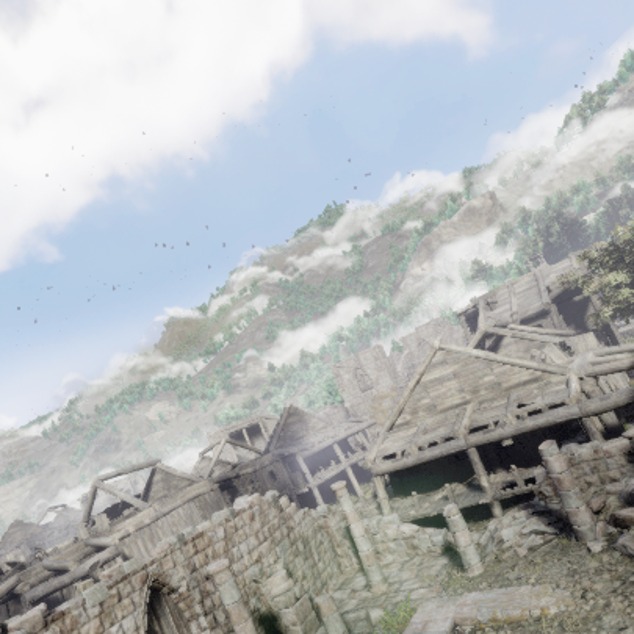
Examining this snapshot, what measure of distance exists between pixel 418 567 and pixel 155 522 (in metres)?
16.0

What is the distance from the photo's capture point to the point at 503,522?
1723 centimetres

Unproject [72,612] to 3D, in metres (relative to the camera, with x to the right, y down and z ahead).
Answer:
(-5.67, 6.90, 10.37)

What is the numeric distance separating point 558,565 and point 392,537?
712cm

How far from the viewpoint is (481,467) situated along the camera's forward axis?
20.1 metres

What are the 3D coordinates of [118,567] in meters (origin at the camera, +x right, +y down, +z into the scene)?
(-5.40, 6.85, 12.40)

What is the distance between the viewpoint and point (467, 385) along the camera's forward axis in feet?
74.9

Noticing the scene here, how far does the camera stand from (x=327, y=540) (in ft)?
65.4

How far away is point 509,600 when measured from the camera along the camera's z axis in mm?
12655

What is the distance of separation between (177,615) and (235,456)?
4870 cm

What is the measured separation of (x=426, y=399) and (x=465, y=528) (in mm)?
8411

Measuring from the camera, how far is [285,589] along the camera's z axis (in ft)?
50.5

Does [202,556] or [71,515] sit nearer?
[202,556]

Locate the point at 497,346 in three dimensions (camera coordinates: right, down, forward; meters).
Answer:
(12.07, 2.38, 35.70)

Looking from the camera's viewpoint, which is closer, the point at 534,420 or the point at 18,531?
the point at 534,420

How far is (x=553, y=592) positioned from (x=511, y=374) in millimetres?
10701

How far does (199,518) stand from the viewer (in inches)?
1145

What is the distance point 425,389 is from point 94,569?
57.2 feet

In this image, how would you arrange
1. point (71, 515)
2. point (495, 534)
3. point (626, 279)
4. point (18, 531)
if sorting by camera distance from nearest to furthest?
point (495, 534) < point (626, 279) < point (18, 531) < point (71, 515)

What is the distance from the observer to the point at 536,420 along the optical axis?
63.4ft

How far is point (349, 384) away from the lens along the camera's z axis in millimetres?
56595

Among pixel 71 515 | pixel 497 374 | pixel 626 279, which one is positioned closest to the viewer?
pixel 497 374

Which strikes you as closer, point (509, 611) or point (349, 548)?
point (509, 611)
